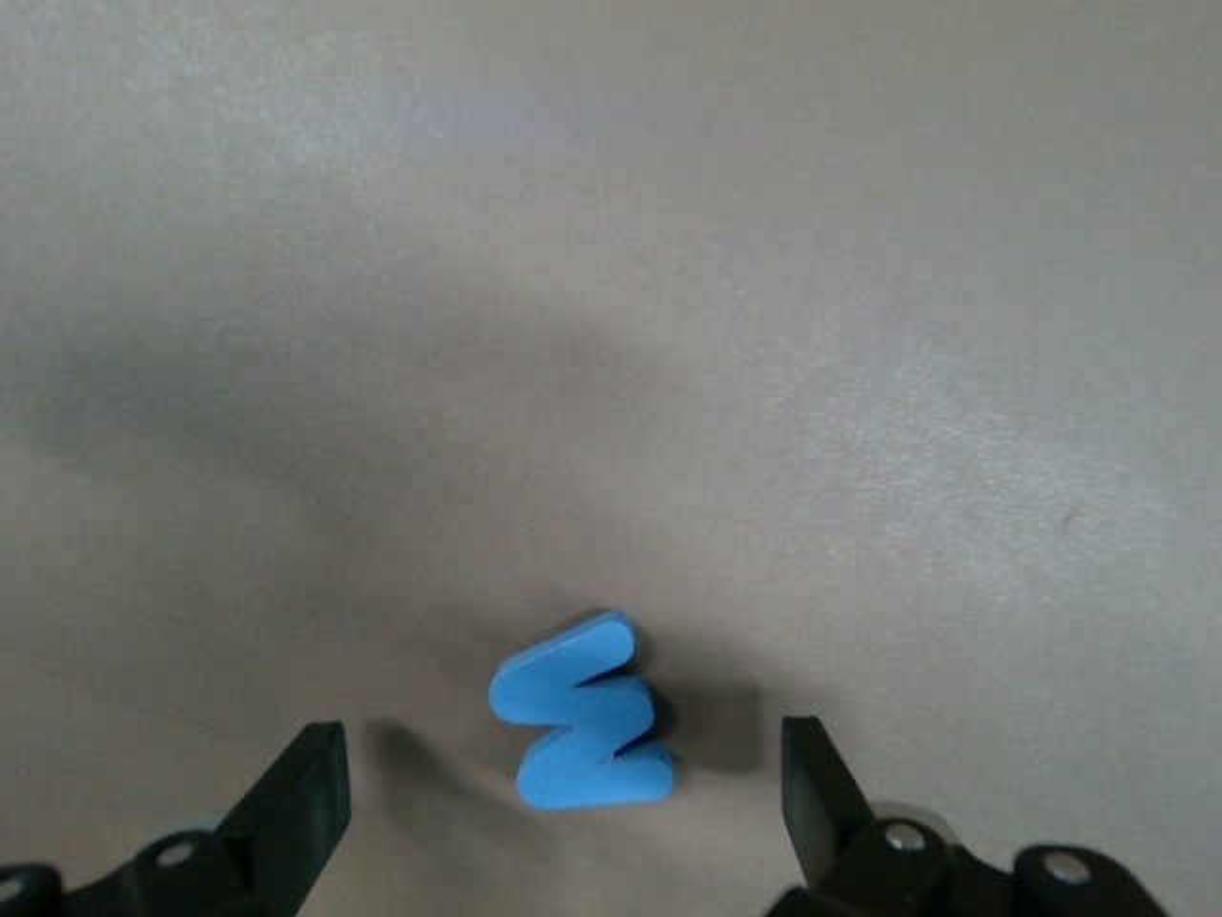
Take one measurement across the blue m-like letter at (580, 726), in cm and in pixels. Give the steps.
Actual size ≈ 3.6 cm
Endpoints: (553, 638), (604, 804)
Apparent size = √((604 − 553)² + (804 − 638)²) = 174 px
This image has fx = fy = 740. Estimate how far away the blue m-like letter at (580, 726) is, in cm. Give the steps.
Depth = focal length × actual size / apparent size = 740 × 3.6 / 174 = 15.3 cm
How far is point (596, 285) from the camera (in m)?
0.150
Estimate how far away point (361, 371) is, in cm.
15.1
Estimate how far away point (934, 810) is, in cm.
15.8
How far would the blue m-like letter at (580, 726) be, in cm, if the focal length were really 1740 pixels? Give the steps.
Depth = focal length × actual size / apparent size = 1740 × 3.6 / 174 = 36.0 cm
